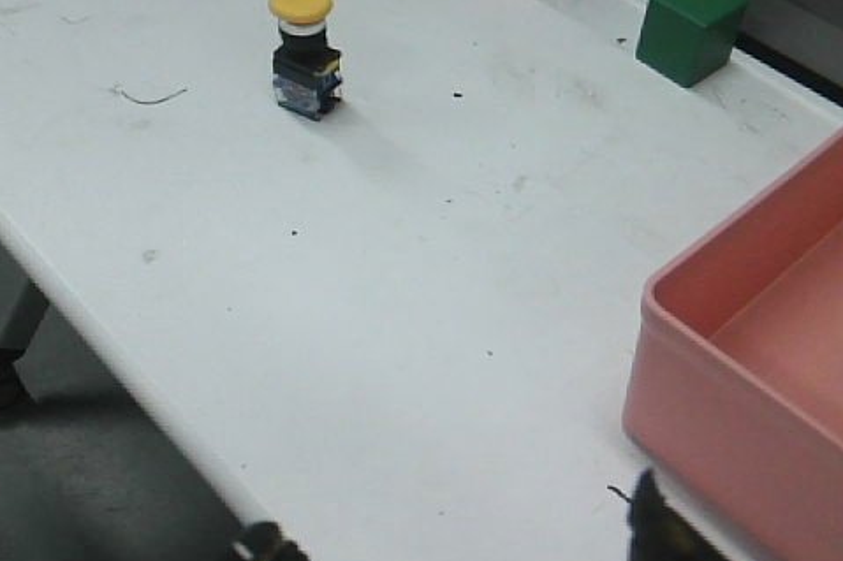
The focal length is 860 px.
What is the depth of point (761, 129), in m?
0.579
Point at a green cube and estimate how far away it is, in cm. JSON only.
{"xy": [694, 14], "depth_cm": 57.0}
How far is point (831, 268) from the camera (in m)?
0.500
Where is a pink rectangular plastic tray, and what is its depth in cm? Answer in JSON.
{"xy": [824, 375], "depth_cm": 45.5}
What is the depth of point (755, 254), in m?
0.435
